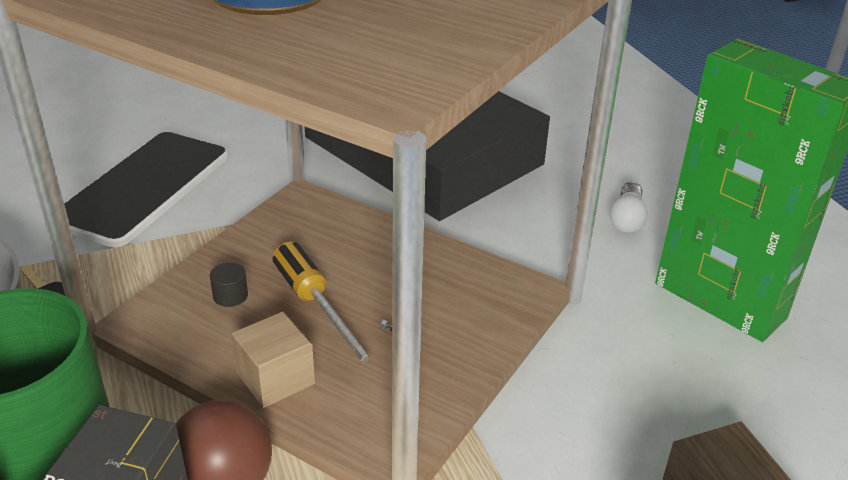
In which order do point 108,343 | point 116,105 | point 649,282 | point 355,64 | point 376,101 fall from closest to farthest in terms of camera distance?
point 376,101 → point 355,64 → point 108,343 → point 649,282 → point 116,105

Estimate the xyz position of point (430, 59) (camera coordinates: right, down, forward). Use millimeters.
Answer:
(3, -81, 407)

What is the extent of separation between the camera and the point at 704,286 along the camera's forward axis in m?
0.631

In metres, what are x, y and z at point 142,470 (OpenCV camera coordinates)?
(-0.121, 0.099, 0.392)

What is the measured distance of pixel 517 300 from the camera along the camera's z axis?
62.5 centimetres

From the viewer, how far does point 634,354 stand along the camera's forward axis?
605mm

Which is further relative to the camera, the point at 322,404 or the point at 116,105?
the point at 116,105

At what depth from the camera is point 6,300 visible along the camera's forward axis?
0.468 meters

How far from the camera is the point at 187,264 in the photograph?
64.7cm

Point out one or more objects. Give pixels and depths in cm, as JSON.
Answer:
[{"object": "mug", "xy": [53, 398], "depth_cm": 42.5}, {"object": "screwdriver", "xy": [311, 287], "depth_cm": 60.8}]

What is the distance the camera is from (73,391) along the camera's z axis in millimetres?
435

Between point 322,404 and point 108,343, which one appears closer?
point 322,404

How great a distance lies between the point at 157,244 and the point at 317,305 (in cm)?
15.1

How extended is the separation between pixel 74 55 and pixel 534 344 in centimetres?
60.7

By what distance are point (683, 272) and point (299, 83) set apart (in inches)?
14.08

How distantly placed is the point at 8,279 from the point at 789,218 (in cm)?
50.0

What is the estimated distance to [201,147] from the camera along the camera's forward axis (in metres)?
0.785

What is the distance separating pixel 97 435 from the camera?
40.6cm
